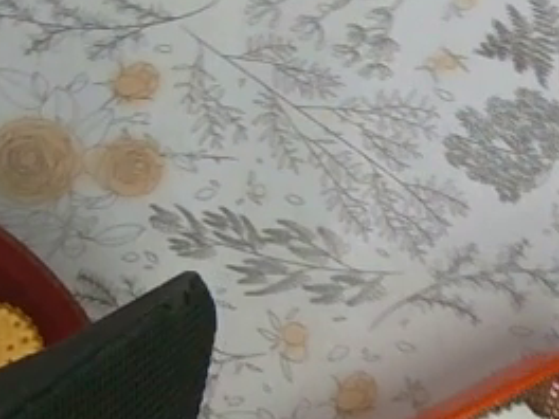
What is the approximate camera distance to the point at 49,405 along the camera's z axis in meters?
0.104

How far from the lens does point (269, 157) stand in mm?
434

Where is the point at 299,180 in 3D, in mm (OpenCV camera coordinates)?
(11, -13, 433)

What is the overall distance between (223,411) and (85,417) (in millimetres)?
308

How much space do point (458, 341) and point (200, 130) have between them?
154 mm

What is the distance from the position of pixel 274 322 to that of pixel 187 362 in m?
0.279

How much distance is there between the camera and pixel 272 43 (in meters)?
0.444

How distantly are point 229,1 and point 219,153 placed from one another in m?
0.075

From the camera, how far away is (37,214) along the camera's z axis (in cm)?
42.6

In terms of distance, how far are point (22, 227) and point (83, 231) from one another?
25 mm

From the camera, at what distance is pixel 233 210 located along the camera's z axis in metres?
0.429

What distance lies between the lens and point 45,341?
411 millimetres

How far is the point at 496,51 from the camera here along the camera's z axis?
448 millimetres

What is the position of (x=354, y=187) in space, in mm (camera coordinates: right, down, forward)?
(36, -10, 433)

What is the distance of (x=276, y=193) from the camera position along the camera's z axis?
0.431m

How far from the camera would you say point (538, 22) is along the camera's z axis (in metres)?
0.452

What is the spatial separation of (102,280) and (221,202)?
6.0cm

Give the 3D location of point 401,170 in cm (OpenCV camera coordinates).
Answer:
(5.9, -1.9, 43.5)
